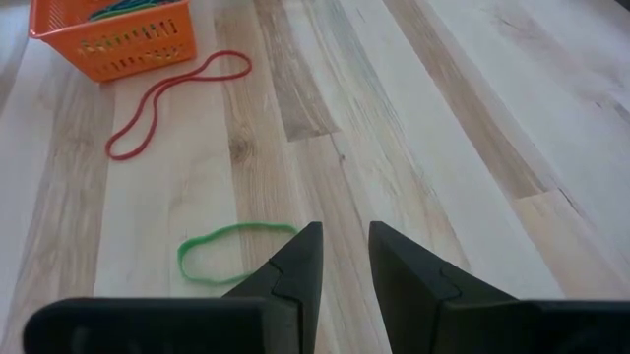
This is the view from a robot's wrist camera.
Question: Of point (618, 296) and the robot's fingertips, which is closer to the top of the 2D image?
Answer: The robot's fingertips are nearer the top of the 2D image than point (618, 296).

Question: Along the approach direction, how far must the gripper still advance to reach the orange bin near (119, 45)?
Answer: Around 17.8 cm forward.

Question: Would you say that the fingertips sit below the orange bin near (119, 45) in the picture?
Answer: Yes.

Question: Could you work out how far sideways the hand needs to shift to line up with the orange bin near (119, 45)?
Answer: 16.8 cm left, approximately.

